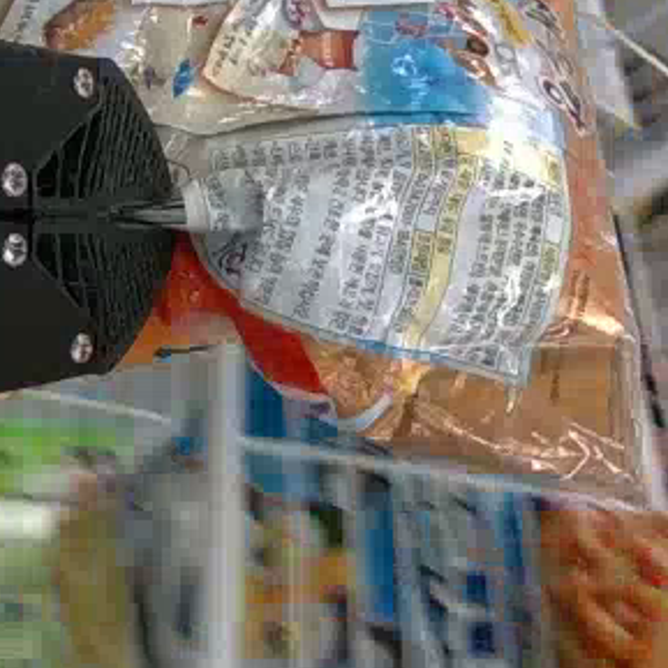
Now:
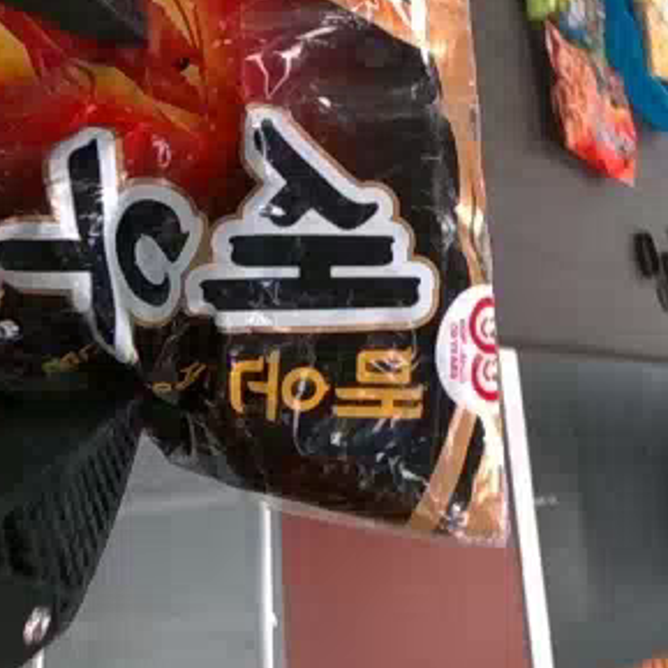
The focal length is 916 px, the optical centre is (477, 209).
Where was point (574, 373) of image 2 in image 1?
out of view
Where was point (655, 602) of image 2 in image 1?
out of view
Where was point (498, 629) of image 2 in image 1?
out of view
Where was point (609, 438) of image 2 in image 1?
out of view
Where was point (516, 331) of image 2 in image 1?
out of view
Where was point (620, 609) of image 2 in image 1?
out of view
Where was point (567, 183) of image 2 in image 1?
out of view
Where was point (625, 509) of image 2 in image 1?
out of view
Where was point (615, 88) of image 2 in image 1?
out of view
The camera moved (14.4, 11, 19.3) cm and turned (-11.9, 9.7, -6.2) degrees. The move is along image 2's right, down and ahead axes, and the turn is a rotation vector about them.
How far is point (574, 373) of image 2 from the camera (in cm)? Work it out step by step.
Same point in image 1: out of view, so can't triangulate
Depth ≈ 276.7 cm
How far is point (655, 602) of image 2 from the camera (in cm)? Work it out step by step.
Same point in image 1: out of view, so can't triangulate
Depth ≈ 288.0 cm
